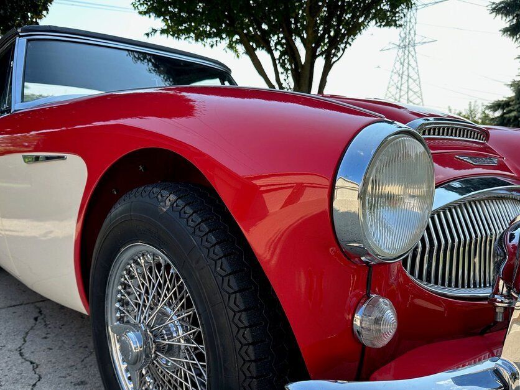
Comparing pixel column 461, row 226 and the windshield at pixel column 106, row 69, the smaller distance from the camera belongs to pixel column 461, row 226.
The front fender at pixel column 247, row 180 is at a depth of 1.8 m.
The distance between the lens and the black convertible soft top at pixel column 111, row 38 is 3.1 m.
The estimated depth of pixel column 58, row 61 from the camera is 2.9 m.
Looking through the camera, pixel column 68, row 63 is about 2.9 m away.
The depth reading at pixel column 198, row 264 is 1.8 m.
